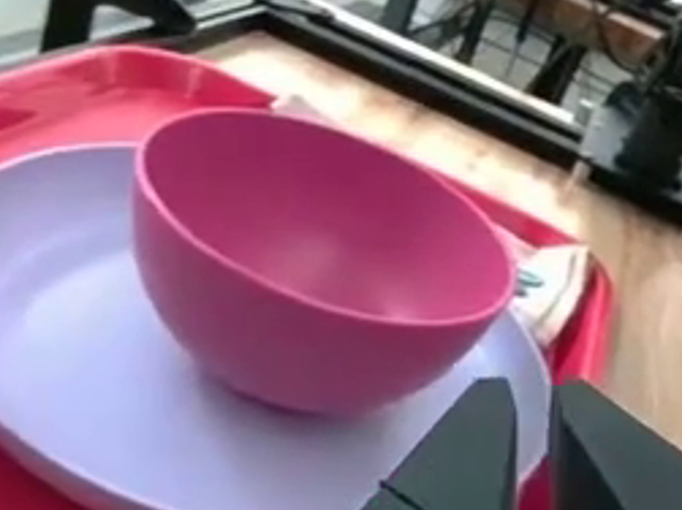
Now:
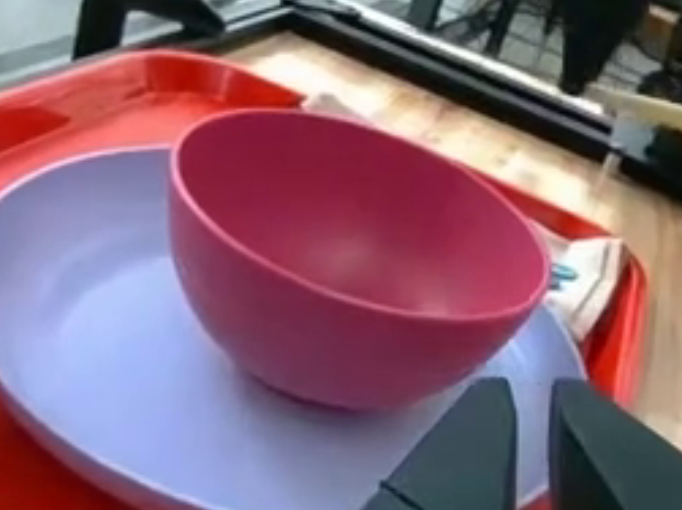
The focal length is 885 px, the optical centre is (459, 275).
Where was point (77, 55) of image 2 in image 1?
[44, 48]
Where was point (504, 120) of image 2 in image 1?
[474, 126]
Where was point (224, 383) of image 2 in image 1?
[187, 386]
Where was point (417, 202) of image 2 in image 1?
[385, 206]
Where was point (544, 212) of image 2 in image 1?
[513, 219]
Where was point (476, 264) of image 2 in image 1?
[444, 270]
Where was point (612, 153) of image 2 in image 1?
[581, 161]
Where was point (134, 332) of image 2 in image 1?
[96, 331]
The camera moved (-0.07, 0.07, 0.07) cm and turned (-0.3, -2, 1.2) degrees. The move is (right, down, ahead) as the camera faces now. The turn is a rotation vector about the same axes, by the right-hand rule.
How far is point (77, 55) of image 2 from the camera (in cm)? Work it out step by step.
Match in image 1: (44, 48)
Lens distortion: small
Corrected for the turn = (44, 48) rotated by (0.3, 2, -1.2) degrees = (76, 55)
Disparity in x = 76 − 77 = -1 px, too small to triangulate
Depth ≈ 65.0 cm
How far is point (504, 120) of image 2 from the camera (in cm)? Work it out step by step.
Match in image 1: (474, 126)
Lens distortion: small
Corrected for the turn = (474, 126) rotated by (0.3, 2, -1.2) degrees = (502, 120)
Disparity in x = 502 − 504 = -2 px, too small to triangulate
Depth ≈ 77.2 cm
